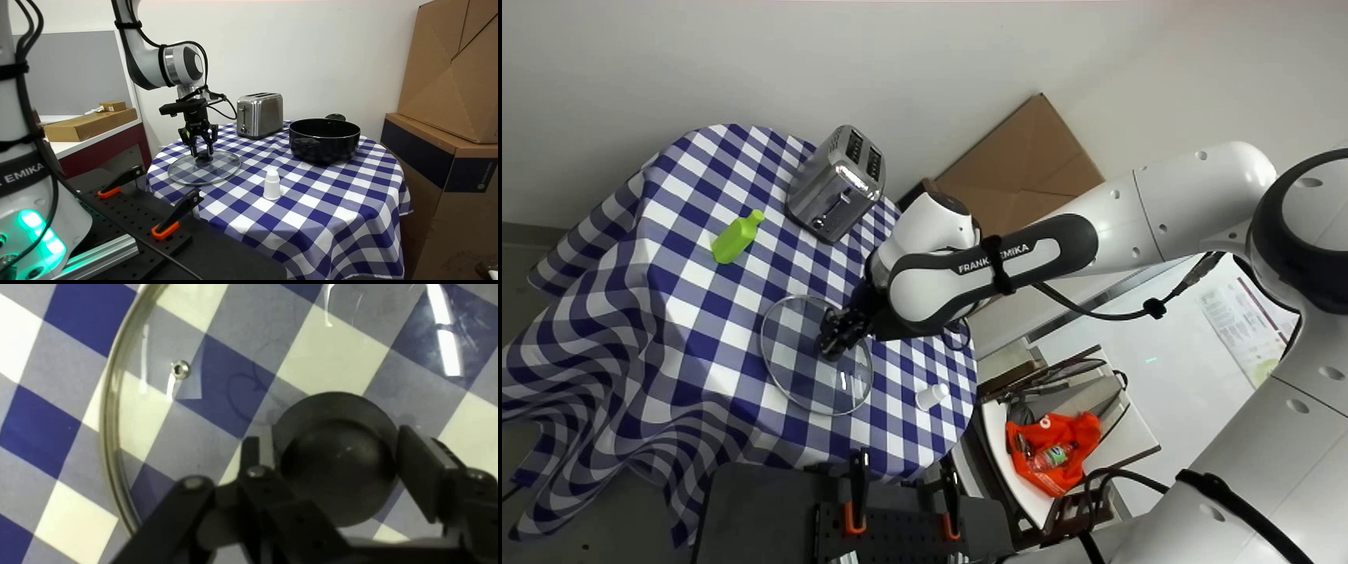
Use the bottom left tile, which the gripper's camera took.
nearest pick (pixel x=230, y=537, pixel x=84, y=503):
pixel x=230, y=537
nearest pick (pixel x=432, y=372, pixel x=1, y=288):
pixel x=432, y=372
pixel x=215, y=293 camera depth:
20.0cm
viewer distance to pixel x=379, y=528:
21.0cm
